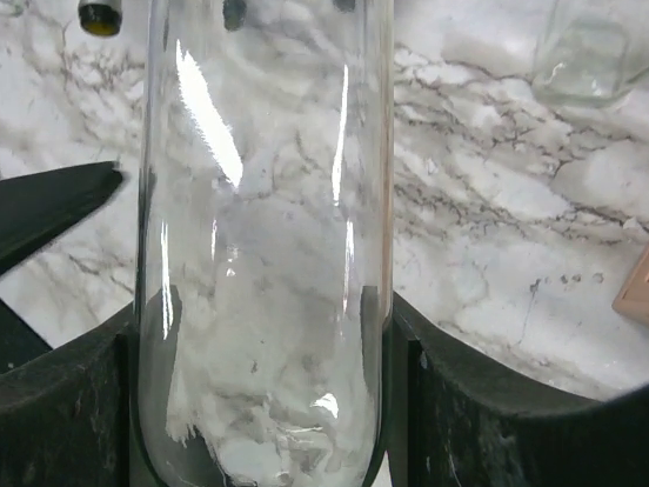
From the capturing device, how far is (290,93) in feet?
0.363

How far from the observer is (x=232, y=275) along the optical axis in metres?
0.107

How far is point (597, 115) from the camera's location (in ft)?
1.052

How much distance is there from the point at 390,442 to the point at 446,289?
9.14 inches

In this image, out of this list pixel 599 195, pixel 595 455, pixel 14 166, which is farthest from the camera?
pixel 14 166

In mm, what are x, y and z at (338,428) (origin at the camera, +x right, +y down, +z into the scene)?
(3, 38, 107)

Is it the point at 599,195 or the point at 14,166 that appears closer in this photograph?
the point at 599,195

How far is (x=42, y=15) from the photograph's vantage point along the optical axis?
1.333 ft

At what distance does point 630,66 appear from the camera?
0.318 metres

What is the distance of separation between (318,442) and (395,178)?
0.256 metres

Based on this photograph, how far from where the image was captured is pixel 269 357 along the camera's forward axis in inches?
4.18

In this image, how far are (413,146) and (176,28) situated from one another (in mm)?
249

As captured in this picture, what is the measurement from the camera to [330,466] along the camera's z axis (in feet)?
0.348

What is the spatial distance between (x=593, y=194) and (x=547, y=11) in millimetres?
121

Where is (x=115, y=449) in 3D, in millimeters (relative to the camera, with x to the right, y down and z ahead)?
(-38, 38, 91)

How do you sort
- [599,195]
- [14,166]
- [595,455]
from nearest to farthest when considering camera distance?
[595,455], [599,195], [14,166]

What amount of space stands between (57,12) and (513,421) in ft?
1.559

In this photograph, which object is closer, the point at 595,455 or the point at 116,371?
the point at 595,455

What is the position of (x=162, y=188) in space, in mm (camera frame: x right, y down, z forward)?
(-35, -12, 108)

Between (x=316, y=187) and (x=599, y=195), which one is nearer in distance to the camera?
(x=316, y=187)

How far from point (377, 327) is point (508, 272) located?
0.773 feet

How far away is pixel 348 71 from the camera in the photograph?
0.114 metres

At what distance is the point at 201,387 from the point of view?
104 millimetres
